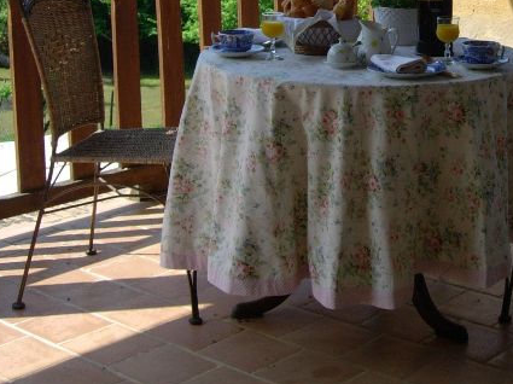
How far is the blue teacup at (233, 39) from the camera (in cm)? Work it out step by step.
Opposite edges: (213, 41), (253, 41)
True span ≈ 12.5 cm
Span in the image = 253 − 213 = 40 px
Focal length ≈ 1060 px
Depth = focal length × true span ÷ span in the image = 1060 × 12.5 ÷ 40 = 331.2 cm
